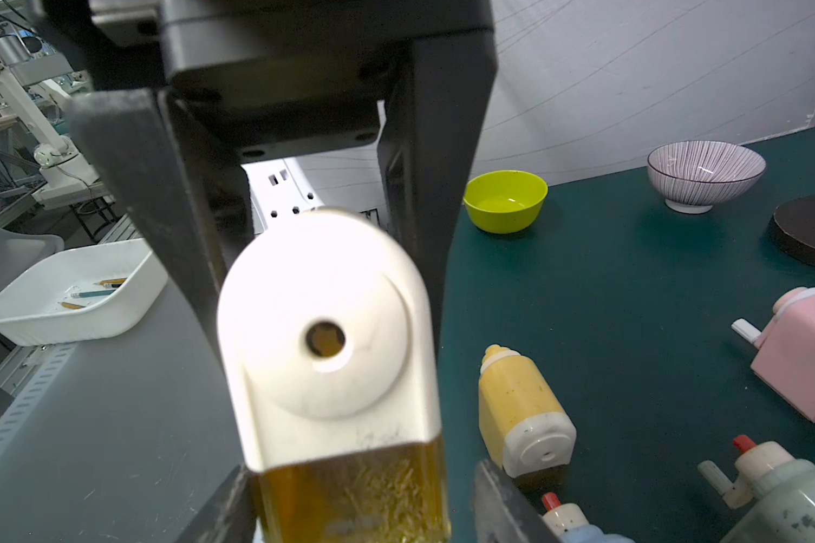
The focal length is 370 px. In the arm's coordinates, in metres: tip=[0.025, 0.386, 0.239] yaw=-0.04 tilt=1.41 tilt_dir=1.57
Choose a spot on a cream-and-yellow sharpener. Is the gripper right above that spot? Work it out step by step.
Cream-and-yellow sharpener: pixel (323, 312)
Going straight down, the gripper lands at: (362, 483)
Offset right in the image: about 0.001 m
Offset up in the image: about 0.009 m
Image right, in the arm's axes = (cos(yaw), sin(yaw)) = (cos(-0.04), sin(-0.04)) = (0.999, -0.040)
Image up, in the arm's axes = (-sin(yaw), cos(yaw)) = (0.040, 0.999)
Move = offset right * image right + offset up * image up = 0.001 * (0.999, -0.040) + 0.009 * (0.040, 0.999) = (0.001, 0.009) m
Target = tip + move = (0.025, 0.386) + (0.001, 0.009) = (0.026, 0.395) m
Distance to move = sqrt(0.001^2 + 0.009^2) = 0.009 m
Lined up (within 0.02 m)? 0.009 < 0.02, so yes
